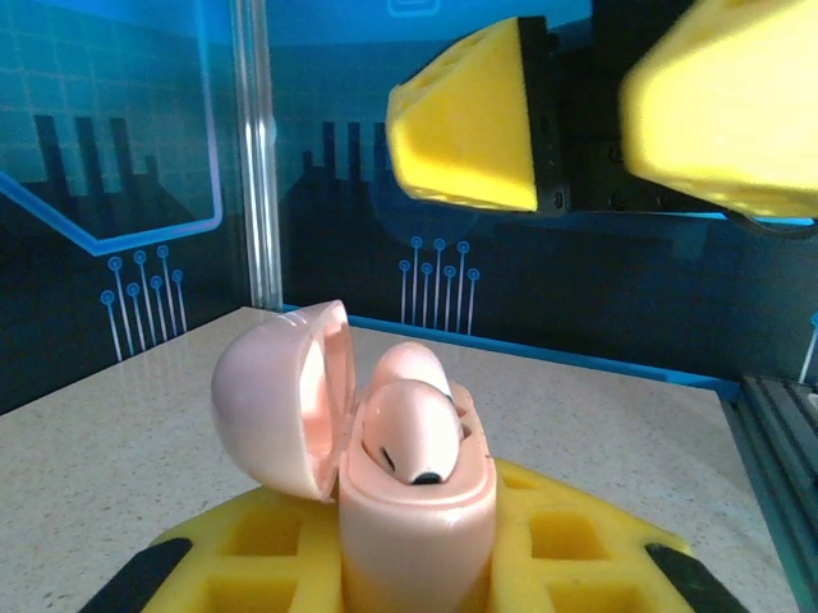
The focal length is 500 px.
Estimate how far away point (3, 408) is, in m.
0.517
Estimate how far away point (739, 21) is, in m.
0.072
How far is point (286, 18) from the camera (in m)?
0.729
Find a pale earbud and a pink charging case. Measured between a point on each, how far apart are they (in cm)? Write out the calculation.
Pale earbud: at (413, 433), depth: about 6.0 cm
Pink charging case: at (416, 542), depth: about 5.5 cm
Offset in the image plane: about 1.1 cm
Depth offset = 6.0 - 5.5 = 0.5 cm
Straight-line distance = sqrt(offset in the image plane^2 + depth offset^2) = sqrt(1.1^2 + 0.5^2) = 1.2 cm
